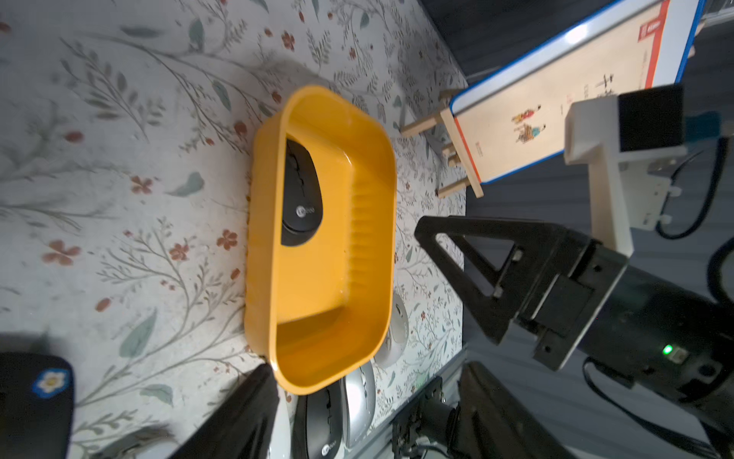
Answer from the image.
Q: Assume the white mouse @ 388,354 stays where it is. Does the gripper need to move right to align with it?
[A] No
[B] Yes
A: B
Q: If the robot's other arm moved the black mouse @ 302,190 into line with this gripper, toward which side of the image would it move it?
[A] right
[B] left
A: A
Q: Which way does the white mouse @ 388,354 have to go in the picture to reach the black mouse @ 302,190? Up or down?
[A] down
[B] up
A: B
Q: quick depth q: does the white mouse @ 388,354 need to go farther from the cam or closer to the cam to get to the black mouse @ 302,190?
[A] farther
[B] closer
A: B
